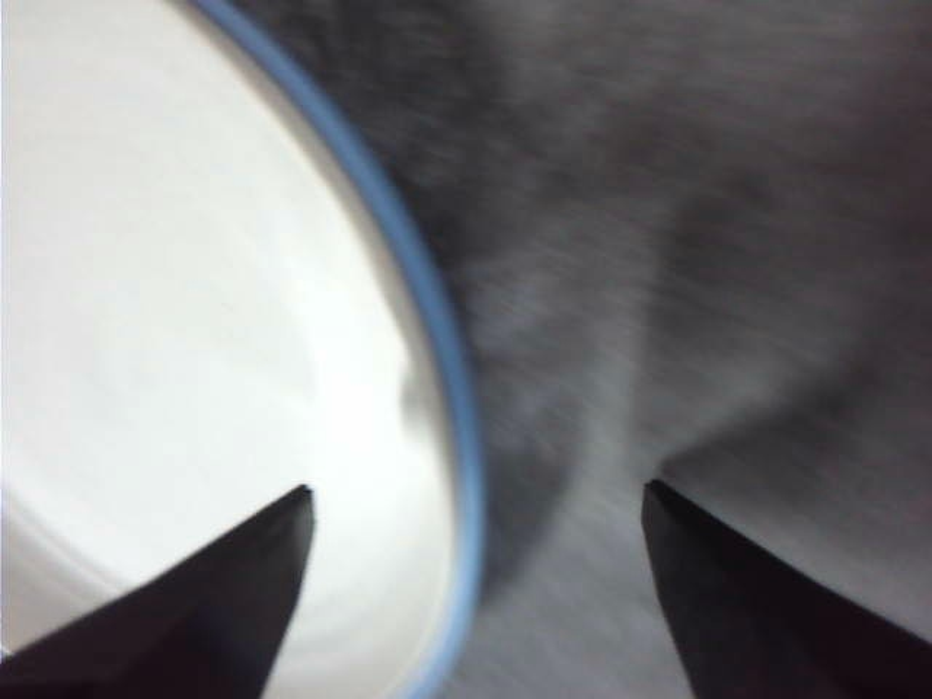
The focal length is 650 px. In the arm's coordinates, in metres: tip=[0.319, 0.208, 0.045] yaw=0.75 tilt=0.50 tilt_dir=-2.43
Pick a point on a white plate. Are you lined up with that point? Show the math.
White plate: at (222, 341)
Where the gripper would land: (515, 470)
Offset right in the picture ≈ -0.066 m
Offset up in the picture ≈ 0.020 m
Picture right, in the arm's axes = (cos(yaw), sin(yaw)) = (cos(0.75), sin(0.75)) = (0.732, 0.682)
Picture up, in the arm's axes = (-sin(yaw), cos(yaw)) = (-0.682, 0.732)
Move = offset right × picture right + offset up × picture up = -0.066 × (0.732, 0.682) + 0.020 × (-0.682, 0.732) = (-0.062, -0.030) m
Target = tip + move = (0.319, 0.208) + (-0.062, -0.030) = (0.257, 0.178) m
Distance to move = √((-0.062)² + (-0.030)²) = 0.069 m
Lined up (within 0.02 m)? 0.069 ≥ 0.02, so no
